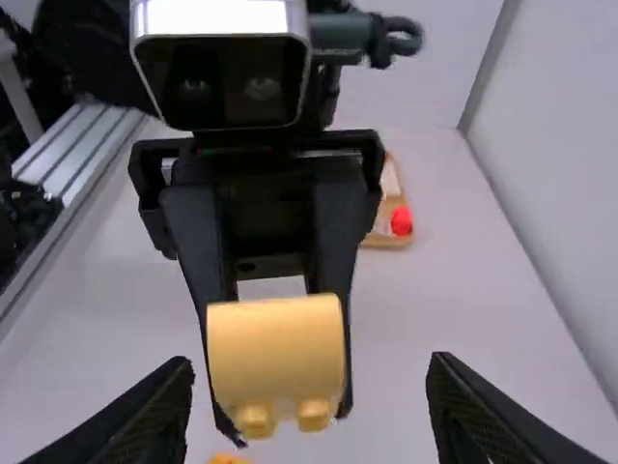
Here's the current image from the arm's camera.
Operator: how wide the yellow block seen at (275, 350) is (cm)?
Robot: approximately 3.1cm
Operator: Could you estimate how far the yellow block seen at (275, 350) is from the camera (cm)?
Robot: approximately 8.8cm
